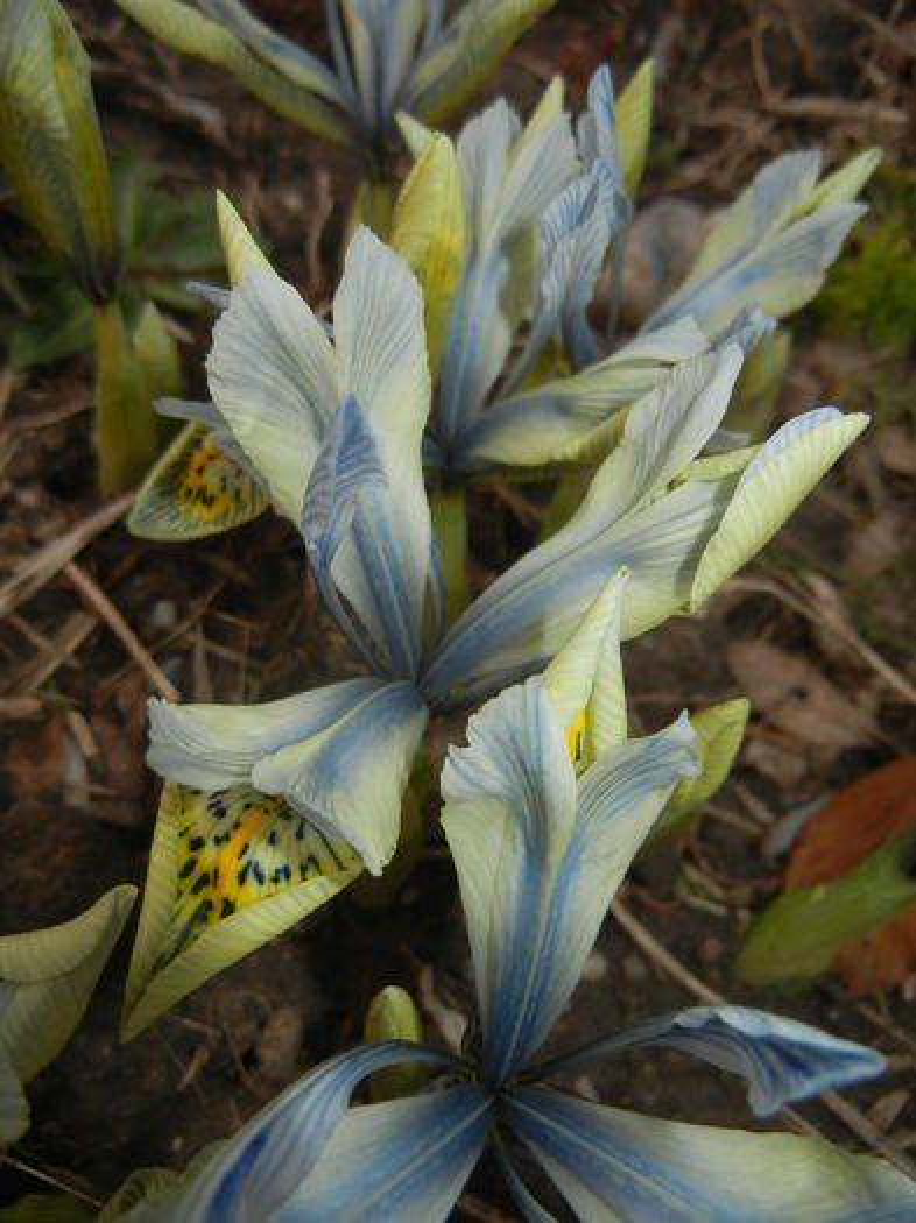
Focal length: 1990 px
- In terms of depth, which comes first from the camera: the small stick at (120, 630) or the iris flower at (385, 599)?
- The iris flower is closer.
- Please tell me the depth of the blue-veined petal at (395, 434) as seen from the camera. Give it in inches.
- 7.9in, roughly.
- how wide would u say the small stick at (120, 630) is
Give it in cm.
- roughly 0.2cm
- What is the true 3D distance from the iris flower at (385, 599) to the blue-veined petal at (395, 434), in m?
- About 0.019m, straight-line.
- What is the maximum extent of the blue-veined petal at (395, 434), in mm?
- 44mm.
